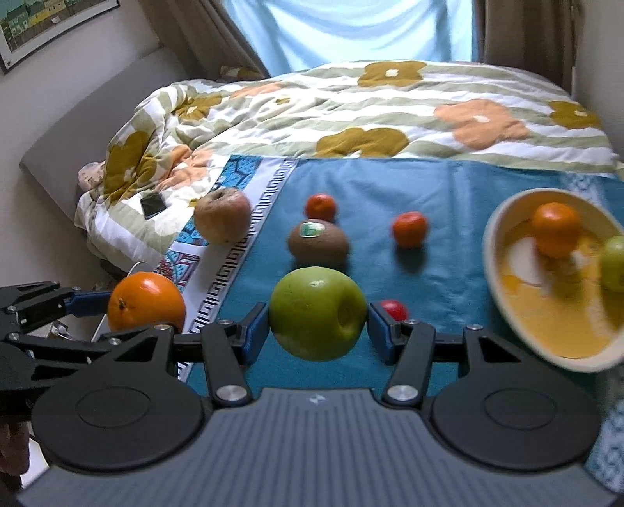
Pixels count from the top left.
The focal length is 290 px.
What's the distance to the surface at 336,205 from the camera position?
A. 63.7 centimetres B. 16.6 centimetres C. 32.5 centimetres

C. 32.5 centimetres

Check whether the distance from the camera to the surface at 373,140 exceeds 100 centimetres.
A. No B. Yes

A. No

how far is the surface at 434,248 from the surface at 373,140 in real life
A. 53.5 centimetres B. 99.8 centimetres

A. 53.5 centimetres

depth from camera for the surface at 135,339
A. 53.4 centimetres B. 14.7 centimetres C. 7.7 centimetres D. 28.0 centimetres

C. 7.7 centimetres

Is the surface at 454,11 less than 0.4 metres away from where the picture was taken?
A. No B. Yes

A. No

